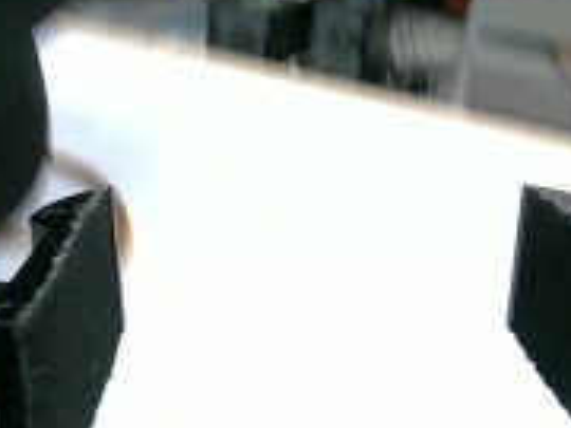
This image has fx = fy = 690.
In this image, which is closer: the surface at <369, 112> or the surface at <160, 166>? the surface at <160, 166>
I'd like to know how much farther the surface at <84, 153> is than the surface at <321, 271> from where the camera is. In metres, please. roughly 0.071 m
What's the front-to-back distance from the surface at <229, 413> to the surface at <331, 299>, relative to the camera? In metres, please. roughly 0.052 m
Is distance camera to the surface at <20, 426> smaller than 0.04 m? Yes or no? no
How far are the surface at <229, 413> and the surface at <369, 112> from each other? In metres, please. roughly 0.255 m
